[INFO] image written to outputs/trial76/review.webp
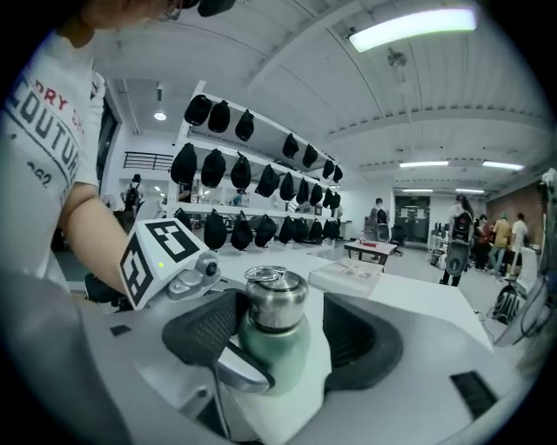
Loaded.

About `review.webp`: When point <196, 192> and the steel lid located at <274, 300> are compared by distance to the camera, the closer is the steel lid located at <274, 300>.
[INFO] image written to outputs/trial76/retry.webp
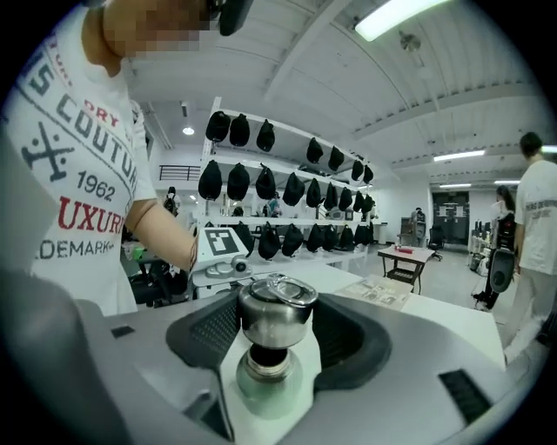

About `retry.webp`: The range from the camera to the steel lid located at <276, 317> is 0.08 meters.
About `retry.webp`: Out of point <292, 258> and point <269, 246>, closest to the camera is point <269, 246>.
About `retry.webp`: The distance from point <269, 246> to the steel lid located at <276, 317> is 0.84 meters.
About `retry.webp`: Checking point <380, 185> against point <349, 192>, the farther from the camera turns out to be point <380, 185>.
